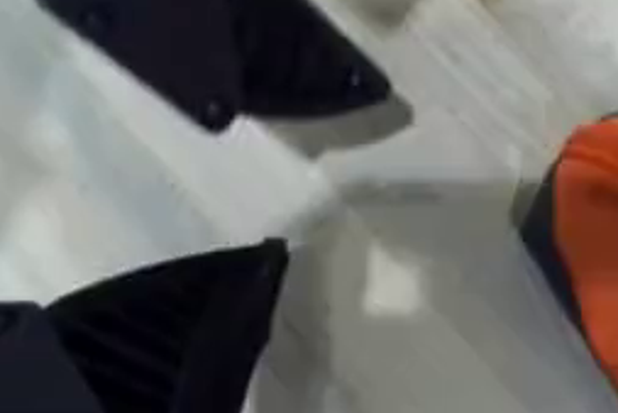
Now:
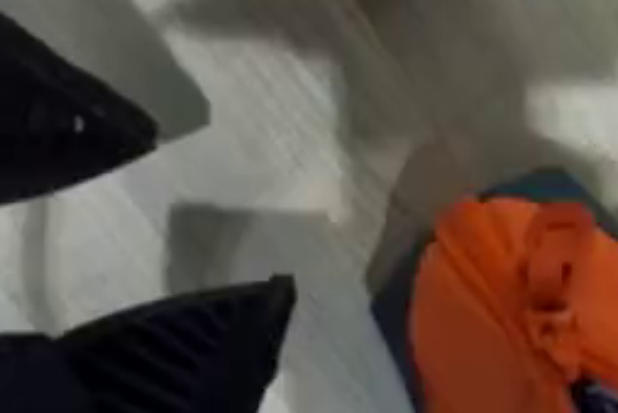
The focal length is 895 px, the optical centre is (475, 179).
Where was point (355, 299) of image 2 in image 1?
[506, 241]
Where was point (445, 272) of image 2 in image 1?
[582, 165]
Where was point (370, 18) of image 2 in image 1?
[492, 9]
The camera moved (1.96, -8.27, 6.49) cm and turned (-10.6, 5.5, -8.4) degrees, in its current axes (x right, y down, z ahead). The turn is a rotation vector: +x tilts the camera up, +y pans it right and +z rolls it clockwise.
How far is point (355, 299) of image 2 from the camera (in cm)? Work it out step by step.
Match in image 1: (506, 241)
Lens distortion: small
Corrected for the turn = (506, 241) rotated by (10.6, -5.5, 8.4) degrees = (423, 73)
Shift in y = 73 - 299 = -226 px
Pixels from centre = 73 - 179 = -106 px
Depth = (focal length · move down - pixels from centre · move ahead) / shift = (895 · (-8.27) - (-106) · 6.49) / (-226) = (-7401.65 - (-687.94)) / (-226) = -6713.71 / (-226) = 29.7 cm
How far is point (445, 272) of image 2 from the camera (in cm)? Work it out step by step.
Match in image 1: (582, 165)
Lens distortion: small
Corrected for the turn = (582, 165) rotated by (10.6, -5.5, 8.4) degrees = (510, 8)
Shift in y = 8 - 272 = -264 px
Pixels from centre = 8 - 179 = -171 px
Depth = (focal length · move down - pixels from centre · move ahead) / shift = (895 · (-8.27) - (-171) · 6.49) / (-264) = (-7401.65 - (-1109.79)) / (-264) = -6291.86 / (-264) = 23.8 cm
